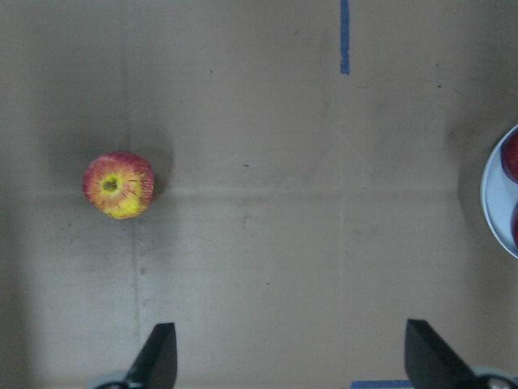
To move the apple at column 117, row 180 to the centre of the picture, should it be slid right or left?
Right

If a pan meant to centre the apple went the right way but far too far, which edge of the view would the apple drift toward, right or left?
Right

